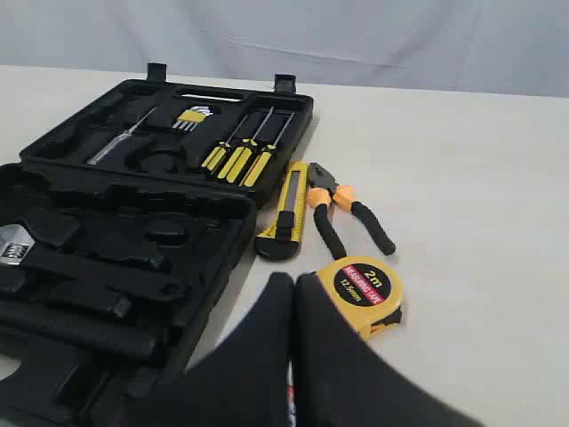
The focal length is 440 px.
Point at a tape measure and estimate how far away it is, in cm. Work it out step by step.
Location: (364, 288)
Edges: (346, 257), (387, 326)
Apparent span = √((387 - 346)² + (326 - 257)²) = 80 px
Physical span ≈ 5.8 cm
Distance = focal length × physical span / apparent span = 440 × 5.8 / 80 = 31.9 cm
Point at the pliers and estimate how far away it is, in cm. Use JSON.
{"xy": [324, 190], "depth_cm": 41.2}
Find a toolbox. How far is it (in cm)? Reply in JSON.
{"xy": [127, 230], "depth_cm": 38.5}
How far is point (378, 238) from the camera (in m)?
0.361
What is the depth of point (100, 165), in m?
0.441
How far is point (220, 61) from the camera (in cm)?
85.3
